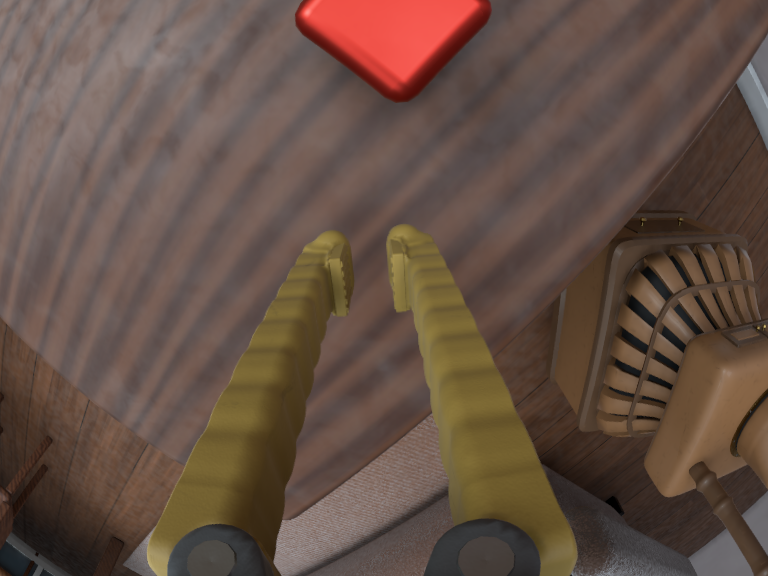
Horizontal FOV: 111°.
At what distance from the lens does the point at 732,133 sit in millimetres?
947

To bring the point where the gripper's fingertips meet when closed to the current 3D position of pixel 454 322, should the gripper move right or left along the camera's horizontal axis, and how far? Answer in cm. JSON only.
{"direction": "right", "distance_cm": 3.2}

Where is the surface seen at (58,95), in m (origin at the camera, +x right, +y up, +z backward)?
(-0.290, 0.172, -0.238)

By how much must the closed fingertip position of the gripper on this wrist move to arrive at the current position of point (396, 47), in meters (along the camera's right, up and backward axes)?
(0.014, 0.101, 0.068)

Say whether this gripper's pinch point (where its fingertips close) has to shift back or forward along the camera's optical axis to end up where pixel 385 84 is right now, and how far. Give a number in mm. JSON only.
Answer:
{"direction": "back", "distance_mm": 58}

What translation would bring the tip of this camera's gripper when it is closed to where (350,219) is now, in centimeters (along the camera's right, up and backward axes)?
(-1.7, 3.7, -6.0)

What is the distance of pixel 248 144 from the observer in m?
0.268

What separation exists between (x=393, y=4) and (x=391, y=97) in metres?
0.049

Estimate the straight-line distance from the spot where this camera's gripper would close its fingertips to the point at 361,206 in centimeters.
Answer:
7.3

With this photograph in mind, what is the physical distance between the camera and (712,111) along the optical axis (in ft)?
0.828

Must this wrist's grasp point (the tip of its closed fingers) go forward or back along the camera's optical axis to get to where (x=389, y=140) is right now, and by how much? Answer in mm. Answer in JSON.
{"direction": "forward", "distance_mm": 37}

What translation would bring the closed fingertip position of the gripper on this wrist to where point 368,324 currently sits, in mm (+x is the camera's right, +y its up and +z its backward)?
(-5, -45, -95)

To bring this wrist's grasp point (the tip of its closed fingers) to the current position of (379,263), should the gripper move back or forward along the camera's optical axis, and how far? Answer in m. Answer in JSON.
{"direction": "forward", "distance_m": 0.074}

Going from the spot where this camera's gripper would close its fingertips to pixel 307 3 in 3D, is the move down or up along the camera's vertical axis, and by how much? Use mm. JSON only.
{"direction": "up", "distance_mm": 125}

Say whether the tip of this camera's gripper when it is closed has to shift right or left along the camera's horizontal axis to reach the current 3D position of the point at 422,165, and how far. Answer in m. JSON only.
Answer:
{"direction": "right", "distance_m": 0.036}

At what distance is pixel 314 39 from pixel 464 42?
0.247ft

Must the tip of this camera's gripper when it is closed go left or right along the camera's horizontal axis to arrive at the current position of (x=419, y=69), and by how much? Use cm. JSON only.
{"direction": "right", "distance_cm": 2.5}

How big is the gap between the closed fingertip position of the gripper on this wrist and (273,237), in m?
0.104

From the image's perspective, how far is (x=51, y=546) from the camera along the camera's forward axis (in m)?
2.110

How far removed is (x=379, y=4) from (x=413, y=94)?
50 mm
